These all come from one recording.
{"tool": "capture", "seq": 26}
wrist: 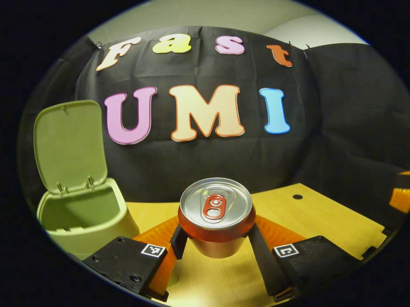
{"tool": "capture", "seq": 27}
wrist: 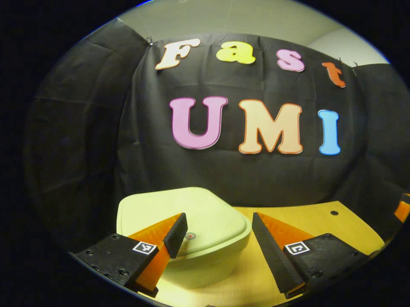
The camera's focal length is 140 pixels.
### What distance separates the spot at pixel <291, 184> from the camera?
Around 556 mm.

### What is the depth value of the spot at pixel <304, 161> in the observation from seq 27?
Around 526 mm.

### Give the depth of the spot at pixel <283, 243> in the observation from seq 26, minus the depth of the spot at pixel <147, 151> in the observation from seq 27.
-628 mm.

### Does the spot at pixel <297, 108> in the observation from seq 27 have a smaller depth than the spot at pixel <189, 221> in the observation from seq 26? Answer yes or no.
No.

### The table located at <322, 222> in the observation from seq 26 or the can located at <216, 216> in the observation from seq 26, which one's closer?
The can.

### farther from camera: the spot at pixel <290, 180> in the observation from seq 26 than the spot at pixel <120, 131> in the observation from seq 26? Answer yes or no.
Yes.

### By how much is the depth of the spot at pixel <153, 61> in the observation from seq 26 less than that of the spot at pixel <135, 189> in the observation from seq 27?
249 mm.

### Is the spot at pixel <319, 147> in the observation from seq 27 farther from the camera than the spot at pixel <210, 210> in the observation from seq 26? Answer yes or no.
Yes.

